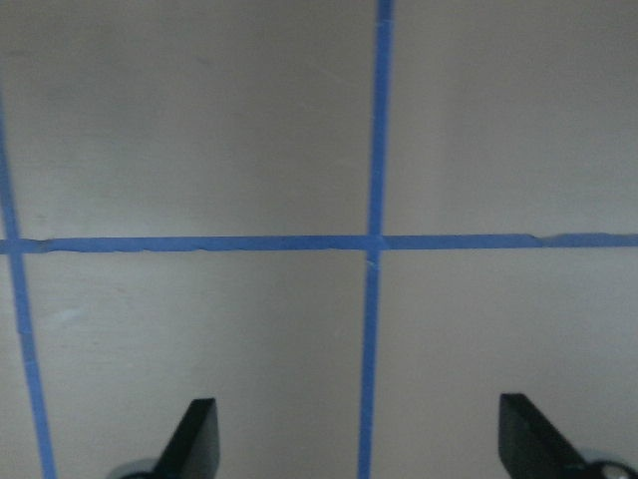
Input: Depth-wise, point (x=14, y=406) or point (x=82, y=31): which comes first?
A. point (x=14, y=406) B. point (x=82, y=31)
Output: B. point (x=82, y=31)
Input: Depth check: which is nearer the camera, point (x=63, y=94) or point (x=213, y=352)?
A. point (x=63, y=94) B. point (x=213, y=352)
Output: A. point (x=63, y=94)
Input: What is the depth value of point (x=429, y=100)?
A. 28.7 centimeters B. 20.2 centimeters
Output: A. 28.7 centimeters
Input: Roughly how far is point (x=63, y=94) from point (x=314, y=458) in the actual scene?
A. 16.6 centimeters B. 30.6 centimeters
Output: B. 30.6 centimeters
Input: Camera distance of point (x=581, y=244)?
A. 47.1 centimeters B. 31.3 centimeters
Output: B. 31.3 centimeters
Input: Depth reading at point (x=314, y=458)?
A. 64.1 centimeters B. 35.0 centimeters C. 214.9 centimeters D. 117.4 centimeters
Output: B. 35.0 centimeters
